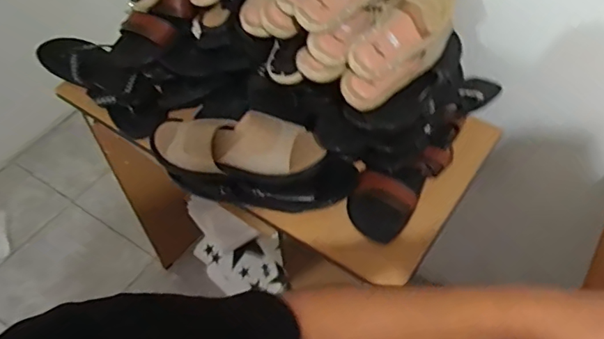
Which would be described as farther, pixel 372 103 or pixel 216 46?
pixel 216 46

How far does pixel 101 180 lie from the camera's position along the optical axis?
172.0cm

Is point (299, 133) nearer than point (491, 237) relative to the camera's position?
Yes

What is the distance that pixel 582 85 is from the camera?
830mm

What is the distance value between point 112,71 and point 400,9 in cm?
54.0

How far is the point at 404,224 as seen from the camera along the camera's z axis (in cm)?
81.3

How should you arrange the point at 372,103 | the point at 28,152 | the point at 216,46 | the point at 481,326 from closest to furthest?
the point at 481,326 → the point at 372,103 → the point at 216,46 → the point at 28,152

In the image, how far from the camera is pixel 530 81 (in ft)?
2.806

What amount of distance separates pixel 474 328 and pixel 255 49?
62.2cm

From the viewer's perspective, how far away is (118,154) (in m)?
1.185

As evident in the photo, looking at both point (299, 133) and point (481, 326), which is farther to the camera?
point (299, 133)

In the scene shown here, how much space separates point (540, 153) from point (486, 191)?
11.4cm

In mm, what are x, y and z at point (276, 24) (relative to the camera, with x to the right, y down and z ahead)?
(-38, -214, 763)

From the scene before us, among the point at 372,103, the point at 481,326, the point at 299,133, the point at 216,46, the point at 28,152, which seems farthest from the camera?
the point at 28,152

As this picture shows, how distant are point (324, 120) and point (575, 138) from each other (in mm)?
428

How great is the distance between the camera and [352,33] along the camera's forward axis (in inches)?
29.64

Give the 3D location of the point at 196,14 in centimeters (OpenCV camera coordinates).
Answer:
(-18.6, -27.4, 91.3)

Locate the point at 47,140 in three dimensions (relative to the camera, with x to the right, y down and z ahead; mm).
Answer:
(-894, -103, 1836)

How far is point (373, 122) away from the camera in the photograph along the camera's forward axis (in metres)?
0.760

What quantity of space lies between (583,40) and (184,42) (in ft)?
2.175

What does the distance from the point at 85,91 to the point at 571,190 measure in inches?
35.57

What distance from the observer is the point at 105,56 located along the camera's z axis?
3.154 feet

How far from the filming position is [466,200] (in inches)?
37.30
